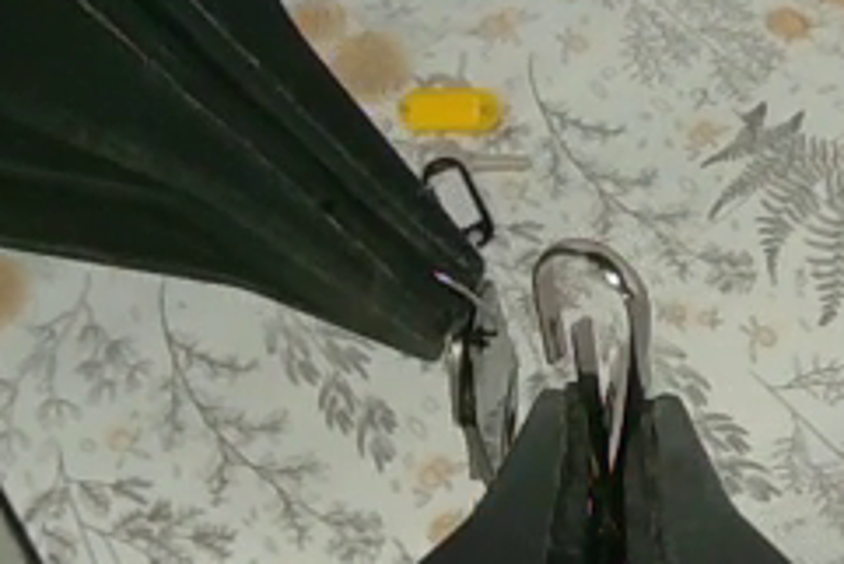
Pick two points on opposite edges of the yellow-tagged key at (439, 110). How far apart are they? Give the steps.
True size ≈ 4.8 cm
Edges: (400, 110), (502, 110)
Size in the image = 502 - 400 = 102 px
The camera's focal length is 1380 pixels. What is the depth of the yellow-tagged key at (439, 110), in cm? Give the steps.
Distance = focal length · true size / size in the image = 1380 · 4.8 / 102 = 64.9 cm
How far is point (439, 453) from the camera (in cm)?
57.8
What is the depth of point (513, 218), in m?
0.63
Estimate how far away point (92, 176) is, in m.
0.17
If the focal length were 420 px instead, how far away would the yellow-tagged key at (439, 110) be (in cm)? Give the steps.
Distance = focal length · true size / size in the image = 420 · 4.8 / 102 = 19.8 cm
